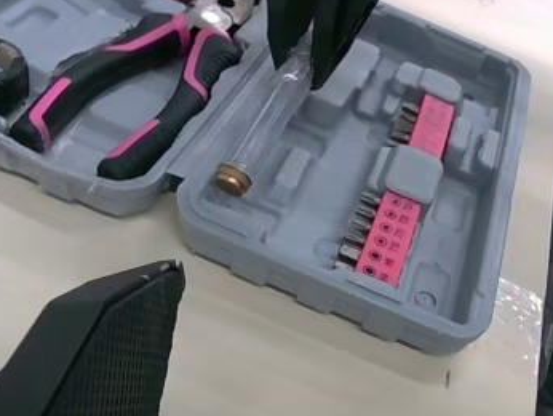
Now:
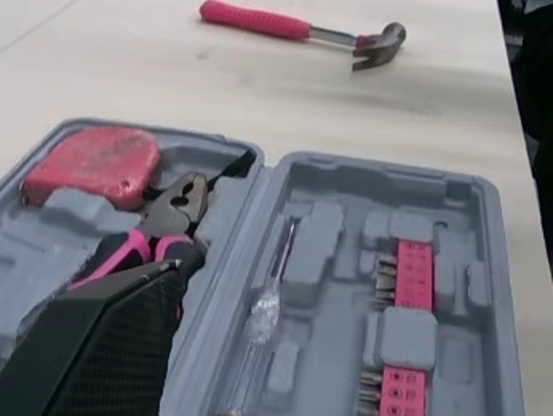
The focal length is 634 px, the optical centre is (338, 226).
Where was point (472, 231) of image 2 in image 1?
[496, 107]
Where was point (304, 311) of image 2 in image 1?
[322, 131]
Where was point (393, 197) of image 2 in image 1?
[429, 58]
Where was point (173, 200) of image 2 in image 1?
[220, 0]
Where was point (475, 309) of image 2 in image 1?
[481, 169]
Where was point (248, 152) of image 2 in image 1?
out of view
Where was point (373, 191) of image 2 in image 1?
[411, 46]
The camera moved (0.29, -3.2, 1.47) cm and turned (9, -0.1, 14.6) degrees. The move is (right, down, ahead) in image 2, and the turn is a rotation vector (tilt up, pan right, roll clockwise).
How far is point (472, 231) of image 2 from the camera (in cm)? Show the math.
Same point in image 1: (496, 107)
Lens distortion: small
Corrected for the turn = (496, 107) rotated by (-9, 0.1, -14.6) degrees = (472, 172)
Shift in y = 172 - 231 = -59 px
Pixels from centre = 172 - 226 = -54 px
Depth = (focal length * move down - pixels from centre * move ahead) / shift = (634 * (-3.2) - (-54) * 1.47) / (-59) = (-2028.8 - (-79.38)) / (-59) = -1949.42 / (-59) = 33.0 cm
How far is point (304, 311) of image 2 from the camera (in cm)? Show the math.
Same point in image 1: (322, 131)
Lens distortion: small
Corrected for the turn = (322, 131) rotated by (-9, 0.1, -14.6) degrees = (313, 237)
Shift in y = 237 - 311 = -74 px
Pixels from centre = 237 - 226 = 11 px
Depth = (focal length * move down - pixels from centre * move ahead) / shift = (634 * (-3.2) - 11 * 1.47) / (-74) = (-2028.8 - 16.17) / (-74) = -2044.97 / (-74) = 27.6 cm
